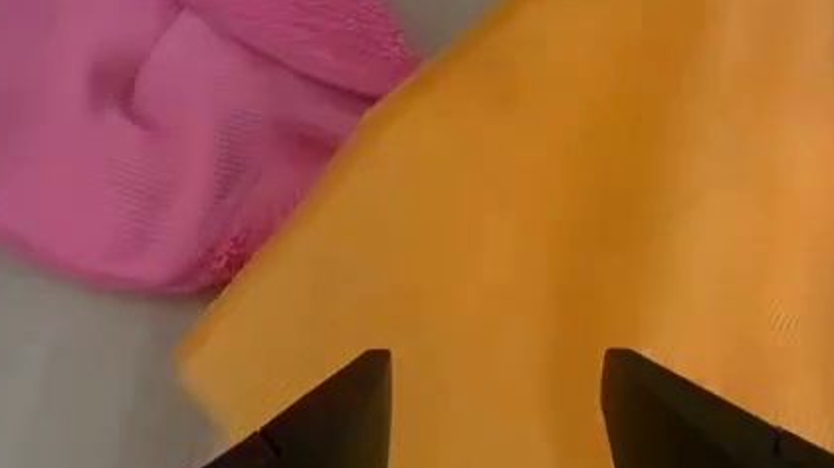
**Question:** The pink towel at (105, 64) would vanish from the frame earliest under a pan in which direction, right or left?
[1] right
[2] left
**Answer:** [1]

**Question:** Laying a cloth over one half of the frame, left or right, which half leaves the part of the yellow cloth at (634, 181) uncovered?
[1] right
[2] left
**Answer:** [2]

